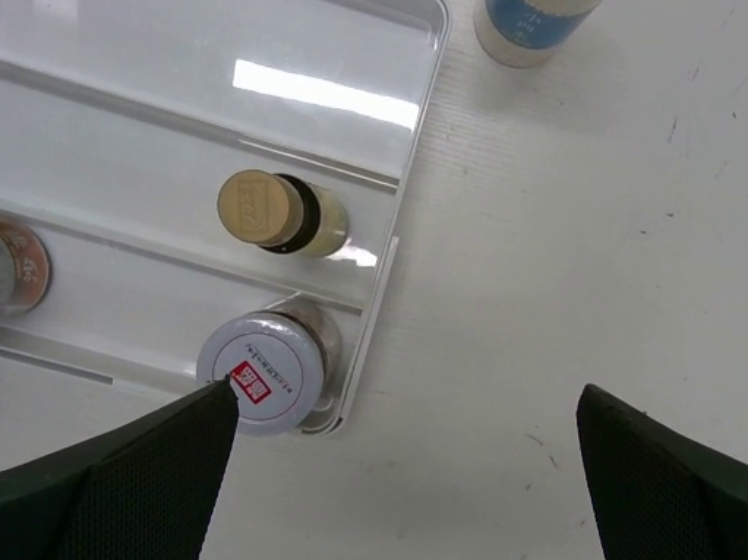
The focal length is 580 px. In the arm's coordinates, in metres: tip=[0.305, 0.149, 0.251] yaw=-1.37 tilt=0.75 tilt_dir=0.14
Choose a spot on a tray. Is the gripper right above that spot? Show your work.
Tray: at (117, 94)
Where the gripper would land: (401, 307)
Offset right in the picture ≈ -0.173 m
Offset up in the picture ≈ 0.132 m
Picture right, in the arm's axes = (cos(yaw), sin(yaw)) = (cos(-1.37), sin(-1.37)) = (0.199, -0.980)
Picture up, in the arm's axes = (-sin(yaw), cos(yaw)) = (0.980, 0.199)
Move = offset right × picture right + offset up × picture up = -0.173 × (0.199, -0.980) + 0.132 × (0.980, 0.199) = (0.095, 0.196) m
Target = tip + move = (0.305, 0.149) + (0.095, 0.196) = (0.400, 0.345) m
Length of the move = √(0.095² + 0.196²) = 0.218 m
Lined up (within 0.02 m)? 0.218 ≥ 0.02, so no
